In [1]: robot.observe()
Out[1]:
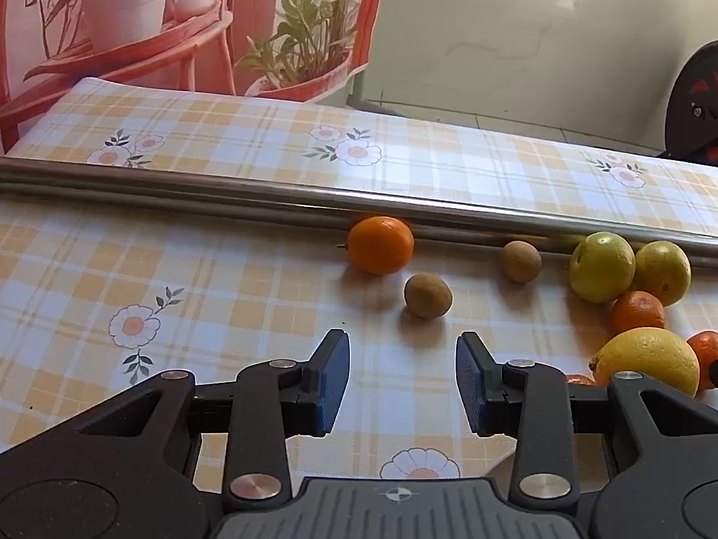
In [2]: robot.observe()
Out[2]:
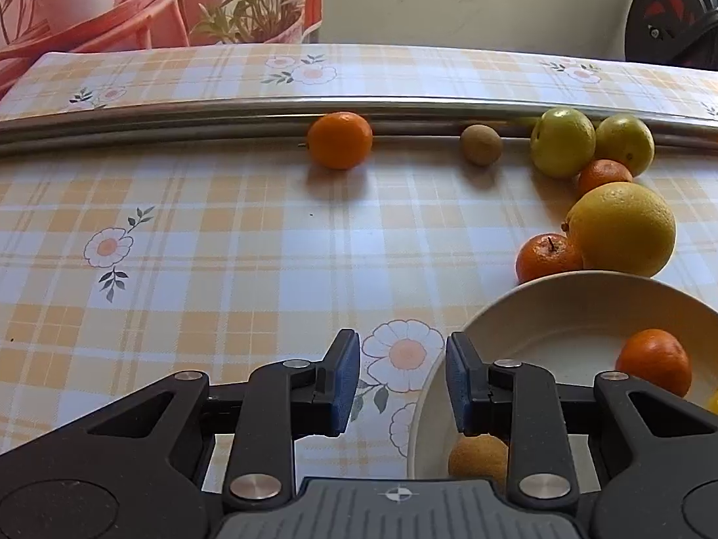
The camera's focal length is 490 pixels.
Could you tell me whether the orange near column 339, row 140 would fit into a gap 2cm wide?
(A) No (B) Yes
A
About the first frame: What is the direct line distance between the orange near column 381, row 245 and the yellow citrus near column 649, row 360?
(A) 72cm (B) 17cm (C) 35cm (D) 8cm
B
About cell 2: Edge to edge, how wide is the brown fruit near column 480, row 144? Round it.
3cm.
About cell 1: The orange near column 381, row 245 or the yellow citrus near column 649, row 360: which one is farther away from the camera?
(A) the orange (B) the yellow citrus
A
